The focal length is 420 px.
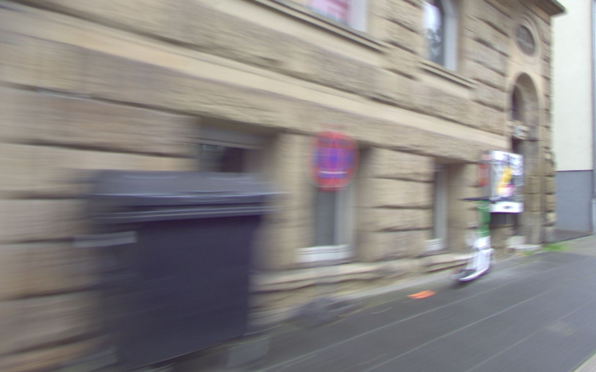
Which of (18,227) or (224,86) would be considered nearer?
(18,227)

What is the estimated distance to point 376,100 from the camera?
559 centimetres

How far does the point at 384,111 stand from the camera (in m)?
5.66

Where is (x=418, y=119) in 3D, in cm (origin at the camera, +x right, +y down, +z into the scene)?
(178, -95, 615)

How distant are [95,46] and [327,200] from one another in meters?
3.68

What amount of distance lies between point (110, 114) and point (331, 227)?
11.8 ft

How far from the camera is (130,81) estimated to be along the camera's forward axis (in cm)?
355

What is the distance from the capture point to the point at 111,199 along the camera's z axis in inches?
95.2

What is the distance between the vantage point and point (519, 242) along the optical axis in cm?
870

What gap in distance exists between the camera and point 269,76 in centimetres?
451

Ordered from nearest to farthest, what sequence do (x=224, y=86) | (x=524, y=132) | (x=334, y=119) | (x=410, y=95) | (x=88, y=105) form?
(x=88, y=105), (x=224, y=86), (x=334, y=119), (x=410, y=95), (x=524, y=132)

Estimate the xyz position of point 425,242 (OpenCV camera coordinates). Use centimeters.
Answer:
(215, 92, 705)

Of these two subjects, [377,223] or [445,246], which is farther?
[445,246]

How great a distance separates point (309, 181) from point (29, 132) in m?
2.54

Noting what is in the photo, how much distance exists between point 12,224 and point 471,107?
6.58m

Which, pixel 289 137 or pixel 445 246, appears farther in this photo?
pixel 445 246

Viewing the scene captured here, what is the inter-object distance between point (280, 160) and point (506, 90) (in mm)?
5532

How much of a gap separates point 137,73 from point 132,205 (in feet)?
5.03

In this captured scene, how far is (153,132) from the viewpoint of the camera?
143 inches

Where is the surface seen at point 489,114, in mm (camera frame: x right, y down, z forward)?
(3489, -1251, 7538)

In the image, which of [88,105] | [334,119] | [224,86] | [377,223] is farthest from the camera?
[377,223]

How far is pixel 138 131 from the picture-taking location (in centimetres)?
359

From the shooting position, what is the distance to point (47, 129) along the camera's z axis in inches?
125
